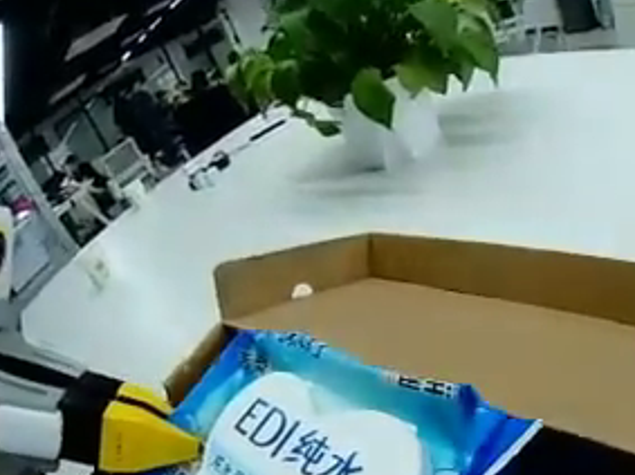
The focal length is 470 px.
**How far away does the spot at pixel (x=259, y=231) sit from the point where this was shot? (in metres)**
The camera is 0.706 m from the spot at pixel (x=259, y=231).

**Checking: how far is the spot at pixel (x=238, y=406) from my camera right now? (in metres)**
Estimated at 0.193 m.

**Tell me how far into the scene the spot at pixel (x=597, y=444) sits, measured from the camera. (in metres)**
Its depth is about 0.127 m.

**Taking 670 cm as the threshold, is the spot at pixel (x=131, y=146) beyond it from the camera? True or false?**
False.

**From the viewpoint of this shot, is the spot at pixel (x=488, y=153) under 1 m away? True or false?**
True.

